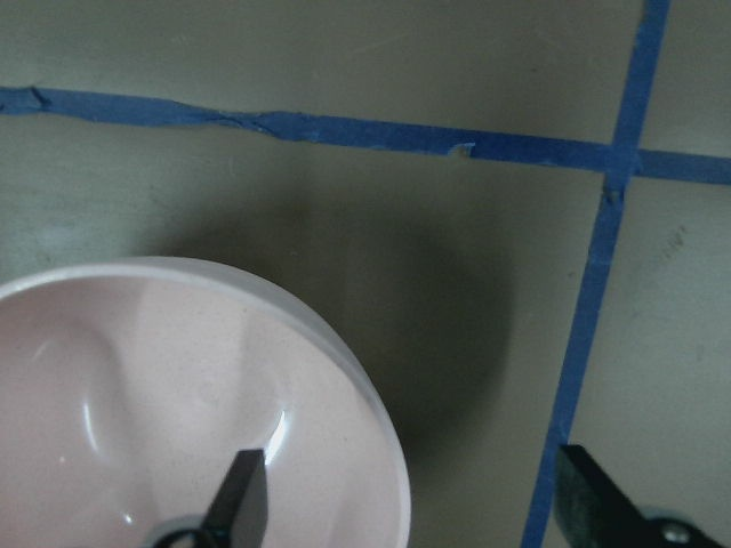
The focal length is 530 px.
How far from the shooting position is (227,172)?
0.615ft

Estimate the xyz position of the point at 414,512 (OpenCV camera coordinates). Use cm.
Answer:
(1.8, 10.6, 23.1)

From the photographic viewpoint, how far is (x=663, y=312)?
0.206 meters

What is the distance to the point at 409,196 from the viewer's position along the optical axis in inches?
7.51

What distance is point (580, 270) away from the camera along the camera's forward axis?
20.0 centimetres

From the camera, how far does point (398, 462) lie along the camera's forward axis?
146mm

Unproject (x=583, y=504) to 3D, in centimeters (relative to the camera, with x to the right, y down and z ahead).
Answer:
(5.1, 5.7, 12.8)

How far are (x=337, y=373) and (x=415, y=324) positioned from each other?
0.118 ft

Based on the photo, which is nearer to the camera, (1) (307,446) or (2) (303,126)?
(2) (303,126)

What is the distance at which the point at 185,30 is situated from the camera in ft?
0.571

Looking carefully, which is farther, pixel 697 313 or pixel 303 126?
pixel 697 313

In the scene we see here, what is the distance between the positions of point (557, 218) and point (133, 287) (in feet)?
0.512

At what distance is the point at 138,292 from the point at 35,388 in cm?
4.9

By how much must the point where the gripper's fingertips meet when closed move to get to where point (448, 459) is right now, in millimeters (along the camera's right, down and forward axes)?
(21, 20, 64)

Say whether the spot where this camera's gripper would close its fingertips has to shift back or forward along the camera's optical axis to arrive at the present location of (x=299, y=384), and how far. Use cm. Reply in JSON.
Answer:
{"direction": "forward", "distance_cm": 4.4}

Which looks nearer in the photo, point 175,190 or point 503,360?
point 175,190

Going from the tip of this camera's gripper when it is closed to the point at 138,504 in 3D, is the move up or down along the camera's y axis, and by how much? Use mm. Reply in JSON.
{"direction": "down", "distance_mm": 34}

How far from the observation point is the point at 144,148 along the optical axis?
0.606ft

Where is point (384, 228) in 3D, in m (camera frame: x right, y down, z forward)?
(0.004, -0.015, 0.194)

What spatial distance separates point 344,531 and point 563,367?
10.5 centimetres

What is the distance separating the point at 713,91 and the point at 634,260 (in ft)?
0.210

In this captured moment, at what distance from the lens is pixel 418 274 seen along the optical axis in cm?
19.9

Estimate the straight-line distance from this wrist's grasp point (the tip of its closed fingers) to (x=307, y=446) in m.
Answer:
0.059

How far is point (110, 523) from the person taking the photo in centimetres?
20.2

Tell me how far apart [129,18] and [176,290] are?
9.3 cm
